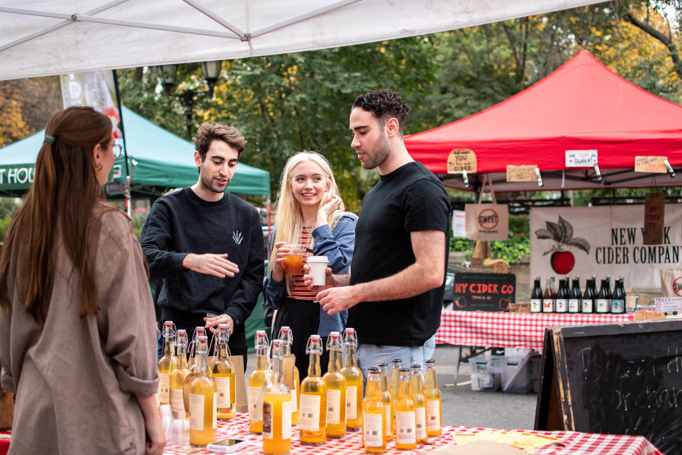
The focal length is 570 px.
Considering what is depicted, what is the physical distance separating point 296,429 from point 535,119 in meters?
4.59

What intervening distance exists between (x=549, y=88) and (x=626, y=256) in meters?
2.02

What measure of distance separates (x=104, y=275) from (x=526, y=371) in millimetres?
5590

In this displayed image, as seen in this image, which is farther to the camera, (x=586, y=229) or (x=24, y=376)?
(x=586, y=229)

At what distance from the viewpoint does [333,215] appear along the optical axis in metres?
2.92

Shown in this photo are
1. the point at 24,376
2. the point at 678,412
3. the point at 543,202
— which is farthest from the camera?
the point at 543,202

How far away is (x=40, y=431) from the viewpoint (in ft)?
4.74

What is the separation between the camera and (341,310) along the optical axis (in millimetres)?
2150

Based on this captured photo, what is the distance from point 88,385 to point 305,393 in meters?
0.65

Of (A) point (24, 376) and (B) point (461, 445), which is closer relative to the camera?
(A) point (24, 376)

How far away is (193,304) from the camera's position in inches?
108

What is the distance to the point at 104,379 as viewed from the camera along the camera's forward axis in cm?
145

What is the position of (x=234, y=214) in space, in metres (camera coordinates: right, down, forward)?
(-0.55, -0.07, 2.98)

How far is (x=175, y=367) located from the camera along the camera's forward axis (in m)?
2.10

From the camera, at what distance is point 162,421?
6.20 feet

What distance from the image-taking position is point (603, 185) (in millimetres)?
7469

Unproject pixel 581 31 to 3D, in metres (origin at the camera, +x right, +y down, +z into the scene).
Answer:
(5.57, -4.53, 13.22)

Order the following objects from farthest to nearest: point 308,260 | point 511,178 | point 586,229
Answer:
point 586,229 → point 511,178 → point 308,260

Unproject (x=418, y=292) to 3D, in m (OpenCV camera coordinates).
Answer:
(0.29, 0.25, 2.15)

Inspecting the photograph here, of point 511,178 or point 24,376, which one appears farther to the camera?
point 511,178

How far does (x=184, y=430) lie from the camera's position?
6.12ft

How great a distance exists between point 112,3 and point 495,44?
53.1 ft

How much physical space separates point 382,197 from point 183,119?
14570mm
